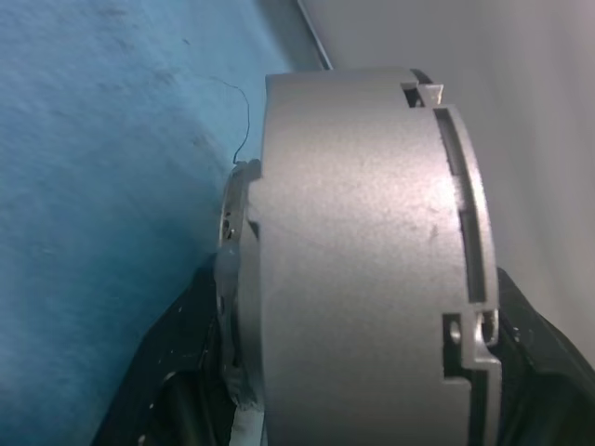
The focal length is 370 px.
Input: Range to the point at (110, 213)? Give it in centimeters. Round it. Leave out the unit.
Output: 9
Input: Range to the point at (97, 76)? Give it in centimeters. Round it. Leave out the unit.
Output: 10
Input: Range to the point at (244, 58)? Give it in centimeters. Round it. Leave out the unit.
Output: 23
